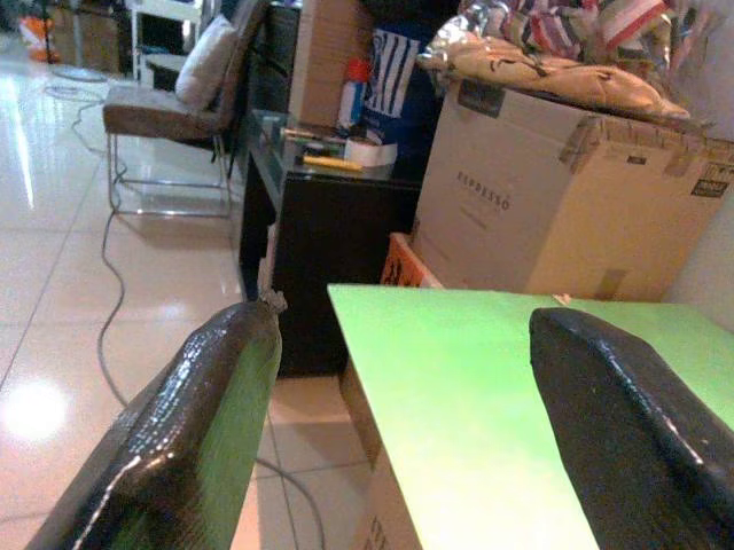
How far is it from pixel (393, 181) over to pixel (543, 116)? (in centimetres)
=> 37.7 centimetres
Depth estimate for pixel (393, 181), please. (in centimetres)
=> 96.2 centimetres
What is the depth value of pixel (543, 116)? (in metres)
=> 0.636 metres
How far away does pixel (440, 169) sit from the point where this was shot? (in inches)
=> 34.0 inches
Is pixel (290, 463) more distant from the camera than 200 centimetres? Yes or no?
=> no
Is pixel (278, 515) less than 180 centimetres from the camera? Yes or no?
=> yes
